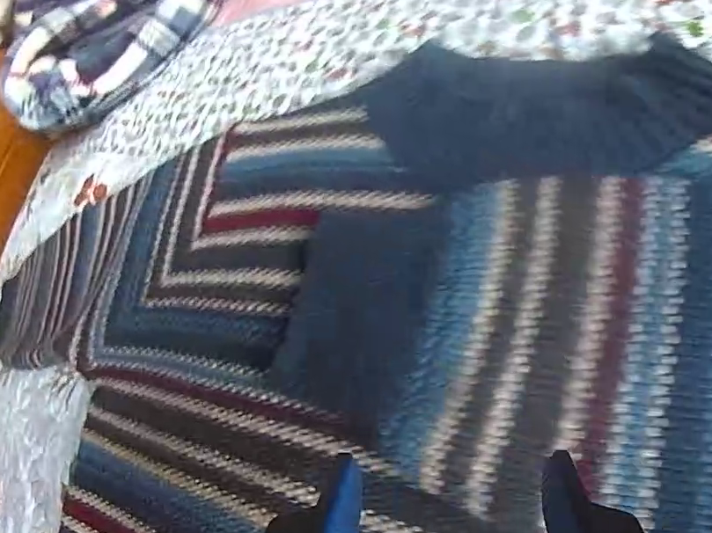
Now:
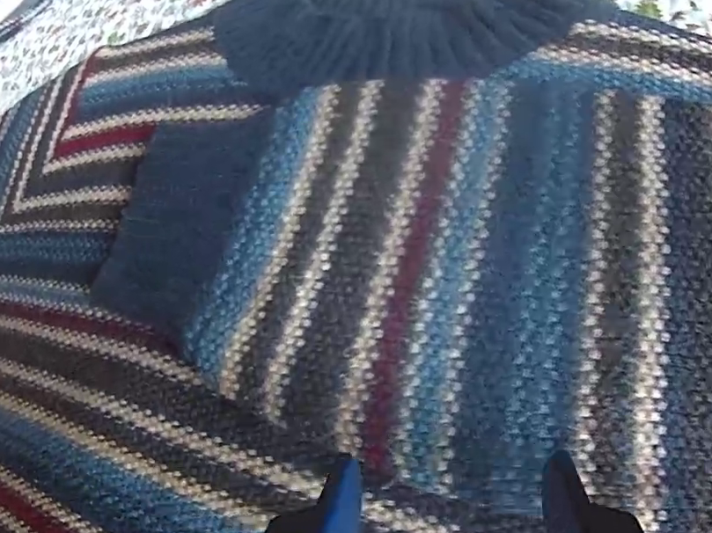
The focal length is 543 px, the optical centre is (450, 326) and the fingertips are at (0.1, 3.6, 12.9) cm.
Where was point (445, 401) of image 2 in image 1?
[645, 498]
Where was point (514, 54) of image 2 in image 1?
[677, 146]
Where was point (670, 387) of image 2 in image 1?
out of view
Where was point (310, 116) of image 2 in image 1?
[491, 214]
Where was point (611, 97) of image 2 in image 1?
out of view
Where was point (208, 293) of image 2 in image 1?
[401, 389]
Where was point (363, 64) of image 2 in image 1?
[531, 154]
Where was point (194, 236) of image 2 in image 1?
[379, 330]
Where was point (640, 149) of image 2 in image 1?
out of view
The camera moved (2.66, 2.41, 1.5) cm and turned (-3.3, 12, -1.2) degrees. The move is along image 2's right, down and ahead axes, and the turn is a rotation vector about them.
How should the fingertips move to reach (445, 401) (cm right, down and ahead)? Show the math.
Same point in image 1: (645, 498)
Lens distortion: too large to triangulate
Depth ≈ 15.4 cm
Right of the camera = (x - centre x) × depth / focal length = (445 - 450) × 15.4 / 543 = -0.1 cm
Down from the camera = (y - centre y) × depth / focal length = (401 - 326) × 15.4 / 543 = 2.1 cm
Offset = (right, down, depth) - fingertips = (-0.1, 2.1, 15.4) - (0.1, 3.6, 12.9) = (-0.2, -1.5, 2.5) cm
Is that point where the fingertips would close? no
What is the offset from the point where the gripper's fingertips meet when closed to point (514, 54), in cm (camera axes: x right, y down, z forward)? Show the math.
Same point in image 1: (677, 146)
Lens distortion: too large to triangulate
Depth ≈ 19.2 cm
Right of the camera ≈ 2.5 cm
Down from the camera ≈ -10.7 cm
Offset = (right, down, depth) - fingertips = (2.5, -10.7, 19.2) - (0.1, 3.6, 12.9) = (2.4, -14.3, 6.3) cm
Is that point where the fingertips would close? no
